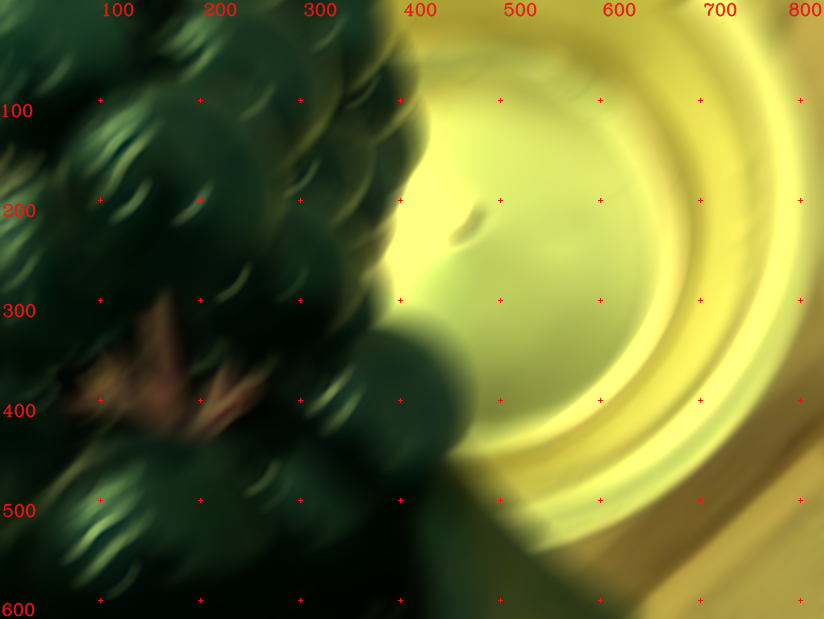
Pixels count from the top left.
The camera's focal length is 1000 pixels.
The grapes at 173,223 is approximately 2.1cm in width.
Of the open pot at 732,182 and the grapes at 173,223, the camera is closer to the grapes.
